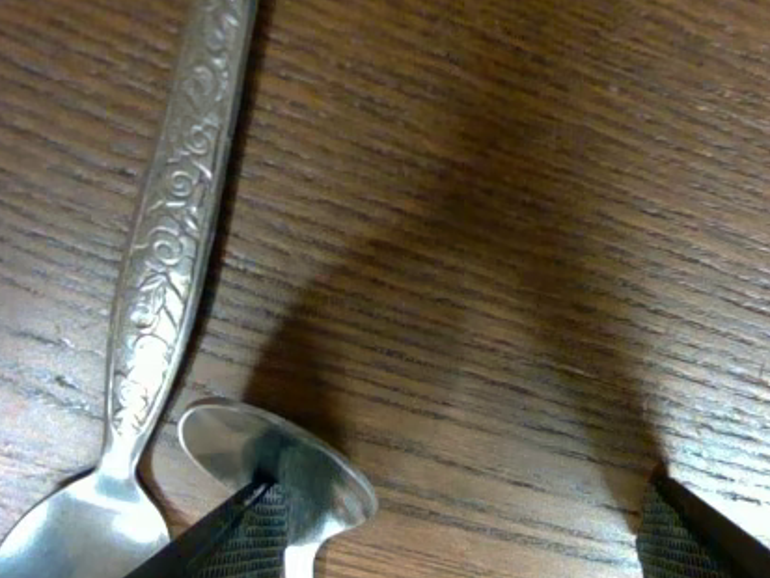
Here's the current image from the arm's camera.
Before approaching the metal utensil located at 88,532, the arm must first move 0.06 m left and 0.00 m down.
